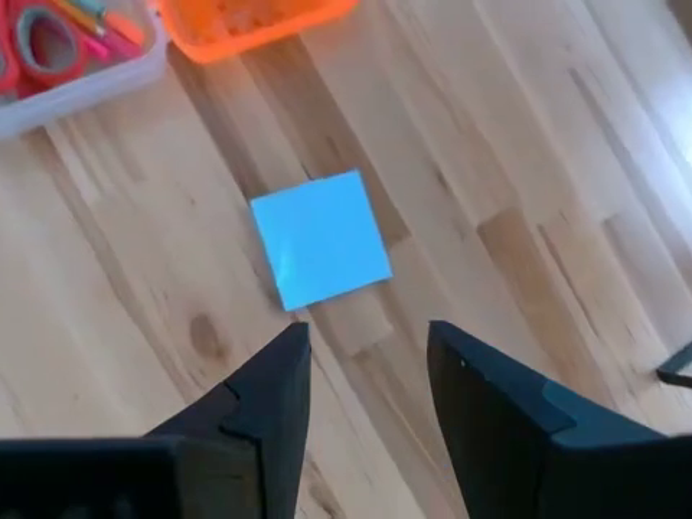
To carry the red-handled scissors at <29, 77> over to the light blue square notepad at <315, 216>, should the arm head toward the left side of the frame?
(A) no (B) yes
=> (A)
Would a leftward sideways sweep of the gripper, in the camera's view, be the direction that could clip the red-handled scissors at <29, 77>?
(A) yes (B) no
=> (A)
